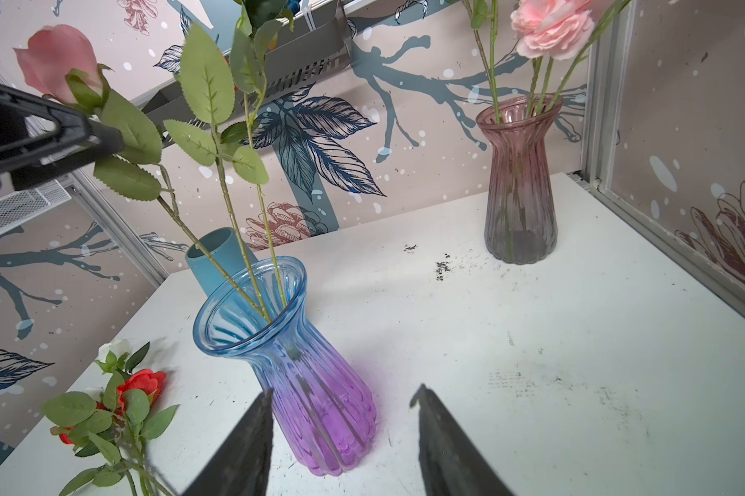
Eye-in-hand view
(1) Relative to the gripper in the camera image, which side does the vase occupy, left or right?
Options: right | left
Solution: left
(2) To push the pink rose seen at [53, 60] toward the vase, should I put my hand on the left or right side of the pink rose seen at [53, 60], as seen from the camera?
Options: left | right
Solution: left
